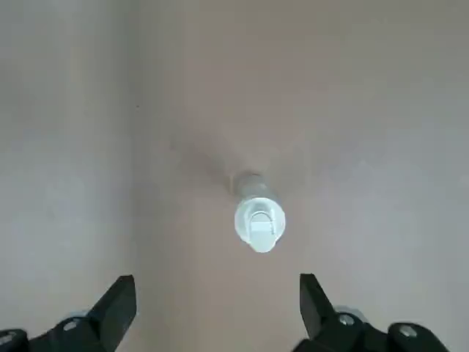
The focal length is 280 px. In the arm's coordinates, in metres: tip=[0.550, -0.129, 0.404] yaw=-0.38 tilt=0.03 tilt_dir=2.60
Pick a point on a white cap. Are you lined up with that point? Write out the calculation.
White cap: at (259, 216)
Going straight down, the gripper lands at: (238, 182)
Gap right in the image ≈ 0.029 m
Gap up in the image ≈ -0.005 m
Image right, in the arm's axes = (cos(yaw), sin(yaw)) = (cos(-0.38), sin(-0.38)) = (0.929, -0.371)
Image up, in the arm's axes = (-sin(yaw), cos(yaw)) = (0.371, 0.929)
Move = gap right * image right + gap up * image up = 0.029 * (0.929, -0.371) + (-0.005) * (0.371, 0.929) = (0.025, -0.015) m
New position = tip + move = (0.550, -0.129) + (0.025, -0.015) = (0.575, -0.144) m
Length of the move = sqrt(0.025^2 + (-0.015)^2) = 0.029 m
Lined up (within 0.02 m)? 0.029 >= 0.02, so no
